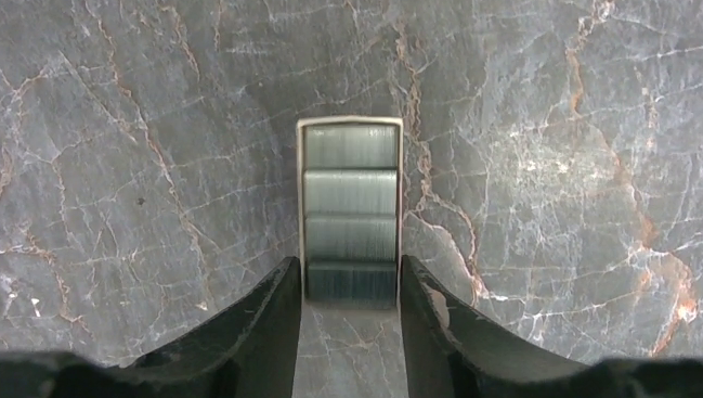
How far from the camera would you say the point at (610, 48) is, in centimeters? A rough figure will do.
13 centimeters
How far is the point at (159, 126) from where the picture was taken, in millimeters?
155 millimeters
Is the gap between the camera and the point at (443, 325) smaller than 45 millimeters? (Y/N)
N
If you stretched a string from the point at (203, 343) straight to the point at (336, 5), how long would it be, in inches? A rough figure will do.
4 inches
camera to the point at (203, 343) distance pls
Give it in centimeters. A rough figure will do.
8 centimeters
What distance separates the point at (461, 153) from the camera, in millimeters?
143 millimeters
